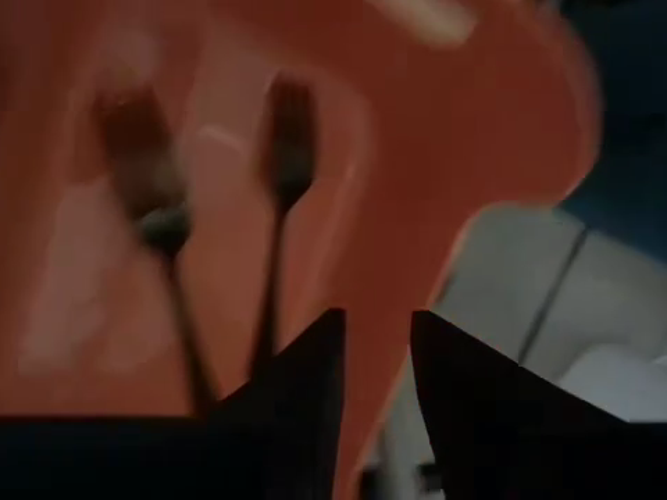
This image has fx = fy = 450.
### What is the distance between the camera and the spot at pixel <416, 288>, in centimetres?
22.9

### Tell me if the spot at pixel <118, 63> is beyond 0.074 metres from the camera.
Yes.

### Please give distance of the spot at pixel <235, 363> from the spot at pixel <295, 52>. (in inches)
6.9

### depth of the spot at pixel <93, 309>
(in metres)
0.214

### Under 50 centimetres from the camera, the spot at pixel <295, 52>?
Yes.

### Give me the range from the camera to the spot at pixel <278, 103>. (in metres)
0.225

